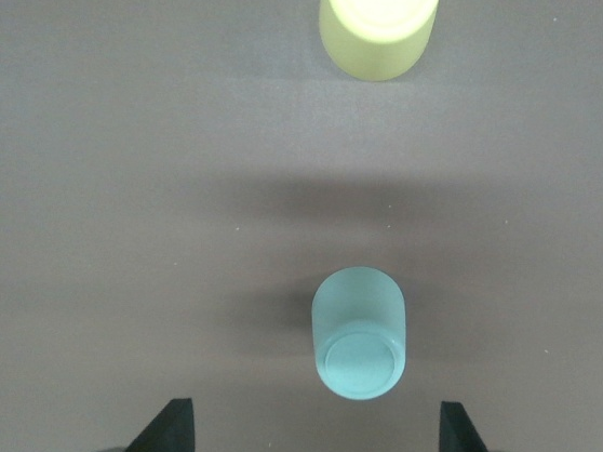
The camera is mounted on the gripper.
**Which side of the gripper jaws is the yellow cup at <375, 38> on in the image, right or left?**
right

**The spot occupied by the light blue cup at <359, 310> is where the yellow cup at <375, 38> needs to end up; what move in the camera's left/right, up/down and forward/back directions gets it there? Use centimetres.**
left 0.7 cm; down 14.5 cm; forward 6.0 cm

